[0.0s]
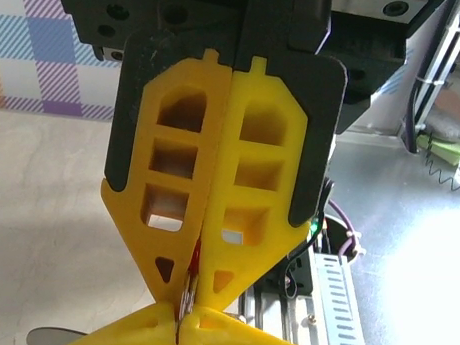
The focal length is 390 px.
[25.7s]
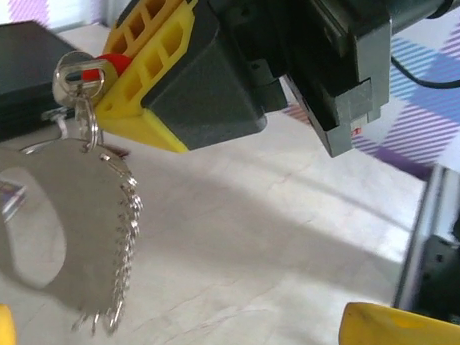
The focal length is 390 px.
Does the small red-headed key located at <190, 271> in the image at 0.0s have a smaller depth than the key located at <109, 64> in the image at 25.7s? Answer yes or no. Yes
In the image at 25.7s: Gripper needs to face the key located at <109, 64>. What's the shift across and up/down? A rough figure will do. Left: 2cm, up: 5cm
